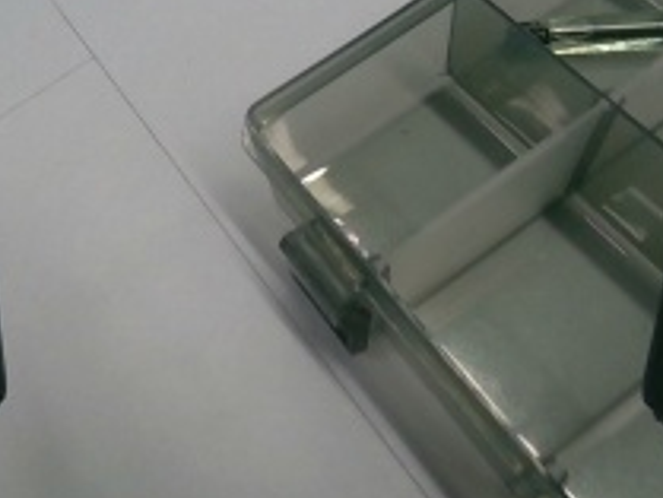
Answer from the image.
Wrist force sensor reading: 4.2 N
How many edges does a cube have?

A cube has 12 edges.

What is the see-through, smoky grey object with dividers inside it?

A plastic compartment box.

Report the depth value at the surface at (512,55). Use mm. Leave out the unit.

171

So how far away from us is the box seen at (540,318) in this picture? Use mm. Leave out the unit.

177

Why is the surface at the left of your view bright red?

It isn't red; it's whitish-grey.

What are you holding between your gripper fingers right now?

Nothing.

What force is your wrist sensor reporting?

4.2 N.

